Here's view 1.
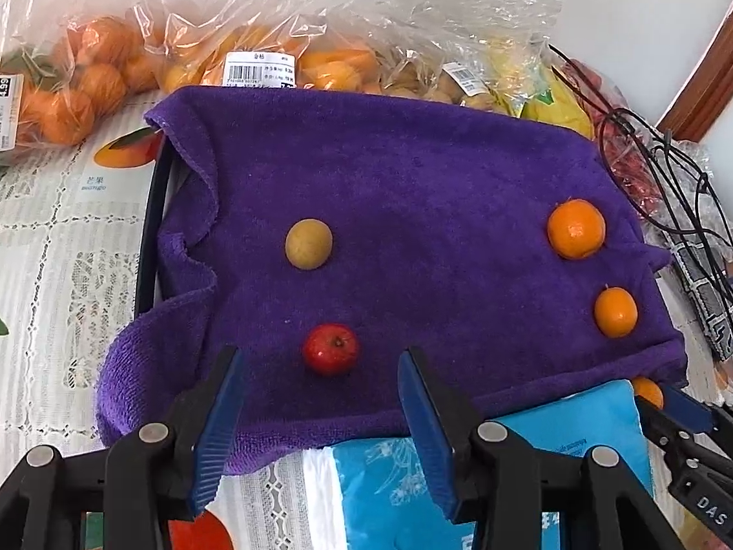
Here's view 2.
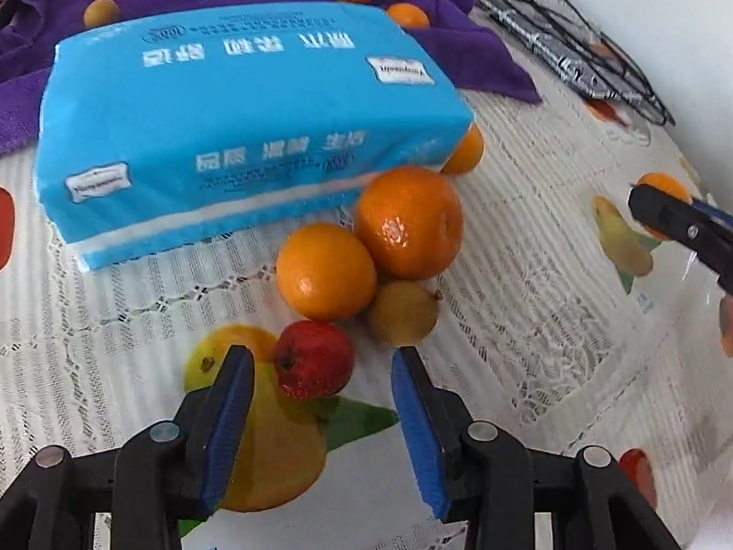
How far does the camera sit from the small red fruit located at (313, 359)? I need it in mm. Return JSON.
{"result_mm": 116}
